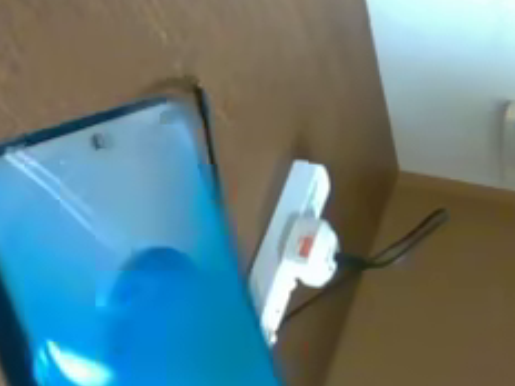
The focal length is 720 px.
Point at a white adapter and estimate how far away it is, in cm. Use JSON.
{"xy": [296, 254], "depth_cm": 61.5}
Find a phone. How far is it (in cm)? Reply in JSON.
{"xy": [81, 211], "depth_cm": 12.6}
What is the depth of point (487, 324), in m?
0.94
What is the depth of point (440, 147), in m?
0.94
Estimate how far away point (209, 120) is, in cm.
49.8
